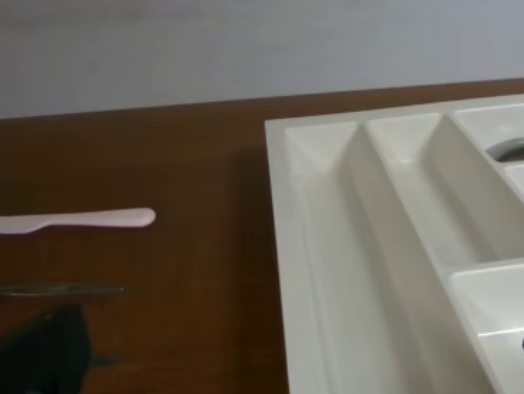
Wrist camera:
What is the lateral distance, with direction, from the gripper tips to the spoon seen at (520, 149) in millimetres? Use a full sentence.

The left/right displacement of the spoon seen at (520, 149) relative to the tool tip is 203 millimeters to the right.

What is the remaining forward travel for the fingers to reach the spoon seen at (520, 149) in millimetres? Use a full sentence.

Along the tool axis, the spoon seen at (520, 149) sits beyond the tool tip by 336 millimeters.

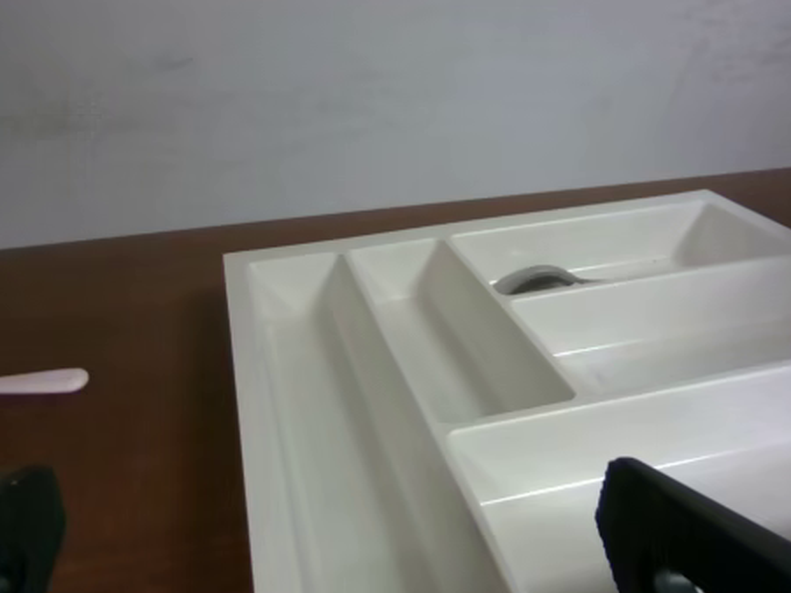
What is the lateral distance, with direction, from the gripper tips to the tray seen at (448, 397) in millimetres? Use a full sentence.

The left/right displacement of the tray seen at (448, 397) relative to the tool tip is 72 millimeters to the right.

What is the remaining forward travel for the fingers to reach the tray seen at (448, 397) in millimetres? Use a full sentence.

Along the tool axis, the tray seen at (448, 397) sits beyond the tool tip by 225 millimeters.

